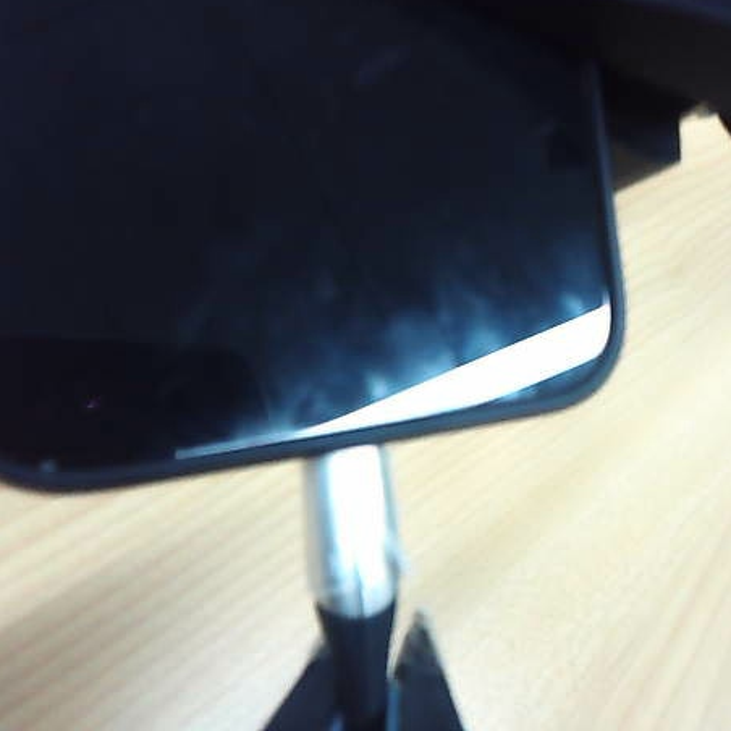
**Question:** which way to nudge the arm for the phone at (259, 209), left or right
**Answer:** left

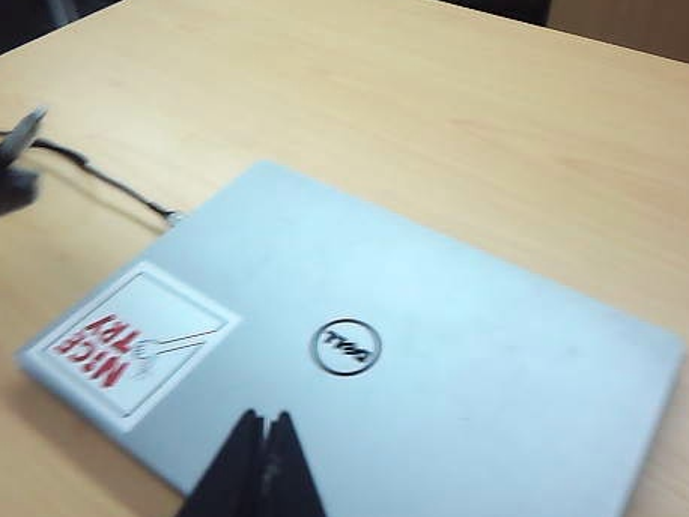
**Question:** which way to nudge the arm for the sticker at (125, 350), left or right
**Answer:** left

